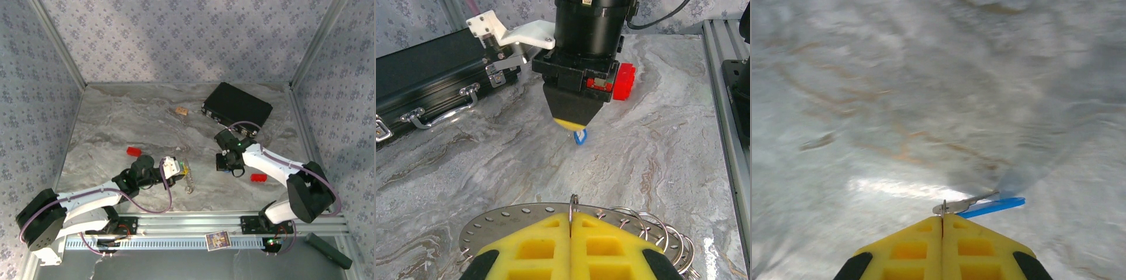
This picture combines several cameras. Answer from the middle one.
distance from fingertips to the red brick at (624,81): 30 centimetres
